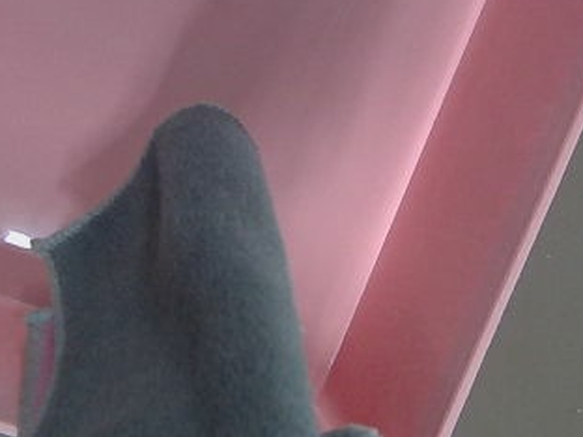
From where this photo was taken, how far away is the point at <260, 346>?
0.169 metres

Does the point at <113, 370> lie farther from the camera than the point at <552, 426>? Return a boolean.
false

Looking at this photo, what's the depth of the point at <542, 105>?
0.309 metres

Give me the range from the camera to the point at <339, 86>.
0.371 metres

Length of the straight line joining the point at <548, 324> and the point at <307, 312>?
0.117 metres

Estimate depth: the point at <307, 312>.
0.386 metres

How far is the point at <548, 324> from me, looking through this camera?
0.411 metres

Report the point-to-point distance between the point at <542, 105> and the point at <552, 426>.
0.184 metres

